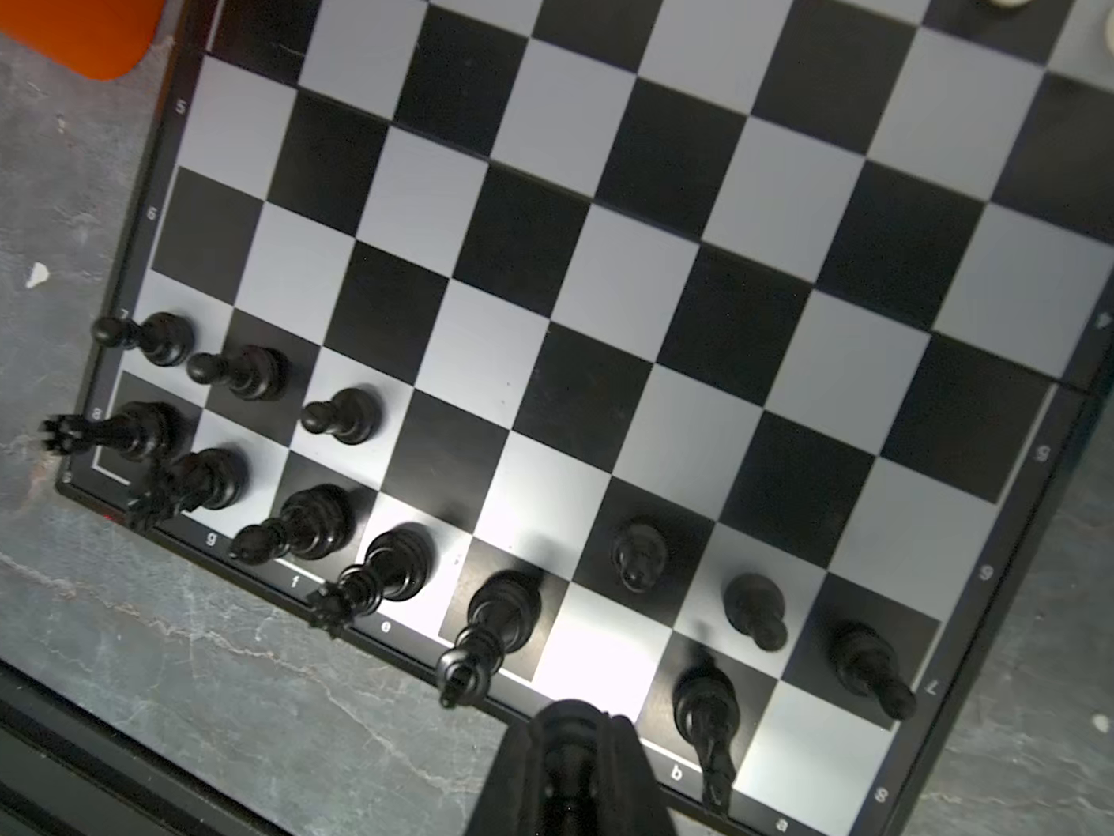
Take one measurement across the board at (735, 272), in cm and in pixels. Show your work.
Physical size ≈ 27.5 cm
Edges: (184, 12), (1084, 438)
Apparent size = √((1084 - 184)² + (438 - 12)²) = 996 px
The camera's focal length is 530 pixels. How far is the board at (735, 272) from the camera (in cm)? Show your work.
Distance = focal length · physical size / apparent size = 530 · 27.5 / 996 = 14.6 cm
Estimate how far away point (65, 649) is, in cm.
20.0
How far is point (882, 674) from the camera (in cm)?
12.9
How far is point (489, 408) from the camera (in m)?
0.15
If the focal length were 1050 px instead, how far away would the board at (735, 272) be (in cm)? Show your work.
Distance = focal length · physical size / apparent size = 1050 · 27.5 / 996 = 29.0 cm
